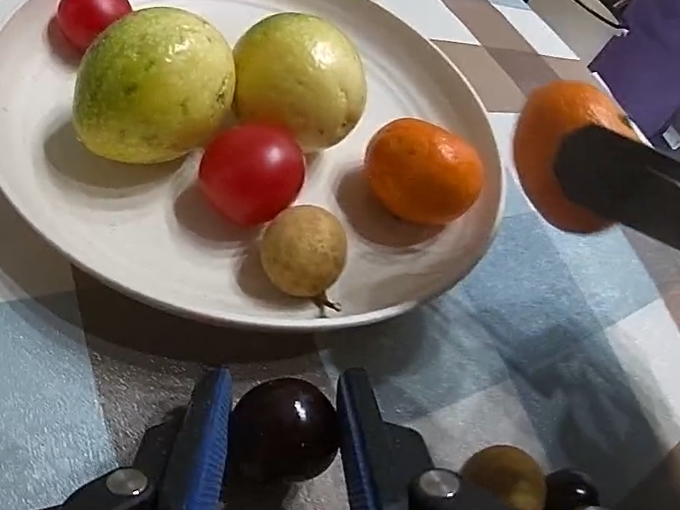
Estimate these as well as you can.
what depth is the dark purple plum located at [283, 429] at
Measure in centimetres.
The dark purple plum located at [283, 429] sits about 11.2 cm away.
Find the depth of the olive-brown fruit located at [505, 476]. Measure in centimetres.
Maybe 12.0 cm.
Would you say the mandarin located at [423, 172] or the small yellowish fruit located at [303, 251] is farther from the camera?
That would be the mandarin.
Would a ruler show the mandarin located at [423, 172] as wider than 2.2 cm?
yep
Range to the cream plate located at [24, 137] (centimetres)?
It's roughly 15.8 cm from the lens.
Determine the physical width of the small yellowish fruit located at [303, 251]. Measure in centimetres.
Around 2.4 cm across.
